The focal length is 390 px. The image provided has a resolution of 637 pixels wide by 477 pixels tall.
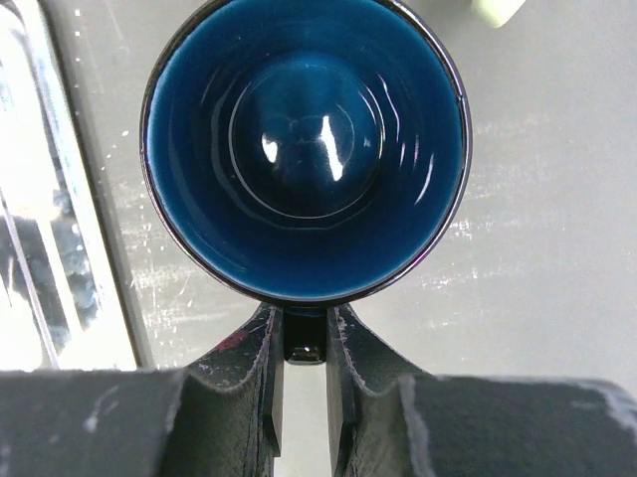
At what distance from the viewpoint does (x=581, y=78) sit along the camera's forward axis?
20.7cm

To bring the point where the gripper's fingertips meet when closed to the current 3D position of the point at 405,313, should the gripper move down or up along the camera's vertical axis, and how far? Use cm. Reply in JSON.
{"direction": "down", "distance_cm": 2.5}

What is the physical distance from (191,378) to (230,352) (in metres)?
0.05

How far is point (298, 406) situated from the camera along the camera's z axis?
26.7 cm

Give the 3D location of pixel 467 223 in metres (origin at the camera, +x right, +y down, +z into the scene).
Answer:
(0.088, -0.011, 0.230)

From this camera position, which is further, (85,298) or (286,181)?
(85,298)

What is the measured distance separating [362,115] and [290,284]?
0.08m

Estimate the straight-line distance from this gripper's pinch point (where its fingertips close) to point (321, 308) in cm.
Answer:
1.8

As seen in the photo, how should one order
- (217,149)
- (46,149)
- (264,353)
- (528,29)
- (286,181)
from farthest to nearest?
(46,149) → (528,29) → (286,181) → (217,149) → (264,353)

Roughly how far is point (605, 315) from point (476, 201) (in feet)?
0.36

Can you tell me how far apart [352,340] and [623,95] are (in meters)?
0.22

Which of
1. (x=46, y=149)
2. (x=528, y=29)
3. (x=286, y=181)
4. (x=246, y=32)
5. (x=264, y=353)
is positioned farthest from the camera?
(x=46, y=149)

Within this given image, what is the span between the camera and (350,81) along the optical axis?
0.15 meters

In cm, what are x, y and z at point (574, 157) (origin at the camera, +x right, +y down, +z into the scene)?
(14.4, -4.8, 21.7)

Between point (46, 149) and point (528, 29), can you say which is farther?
point (46, 149)

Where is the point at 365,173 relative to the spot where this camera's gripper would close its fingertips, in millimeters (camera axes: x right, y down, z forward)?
(25, -51, 28)

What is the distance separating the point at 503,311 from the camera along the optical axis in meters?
0.24

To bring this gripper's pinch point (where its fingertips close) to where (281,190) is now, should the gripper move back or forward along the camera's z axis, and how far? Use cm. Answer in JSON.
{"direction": "forward", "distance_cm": 2.6}

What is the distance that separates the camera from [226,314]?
10.01 inches

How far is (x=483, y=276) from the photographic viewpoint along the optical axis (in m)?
0.24

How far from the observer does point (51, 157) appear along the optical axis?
23.6 cm

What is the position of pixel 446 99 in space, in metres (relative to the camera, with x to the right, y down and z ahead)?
(0.038, -0.042, 0.115)

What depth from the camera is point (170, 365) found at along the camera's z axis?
0.873 feet

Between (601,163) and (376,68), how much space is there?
161 millimetres

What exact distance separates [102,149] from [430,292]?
0.22m

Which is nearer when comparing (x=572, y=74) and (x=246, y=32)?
(x=246, y=32)

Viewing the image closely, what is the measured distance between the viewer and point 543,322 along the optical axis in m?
0.24
